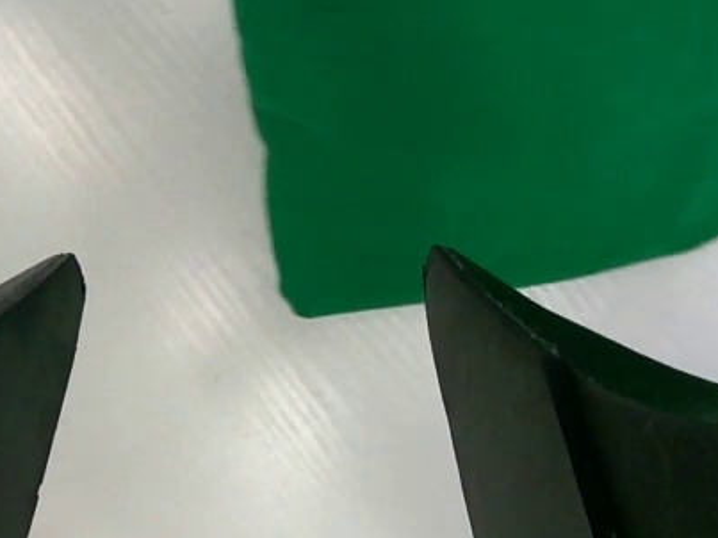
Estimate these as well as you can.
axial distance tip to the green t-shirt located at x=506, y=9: 11 cm
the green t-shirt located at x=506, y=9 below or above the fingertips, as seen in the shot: Above
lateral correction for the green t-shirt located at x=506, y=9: Right: 8 cm
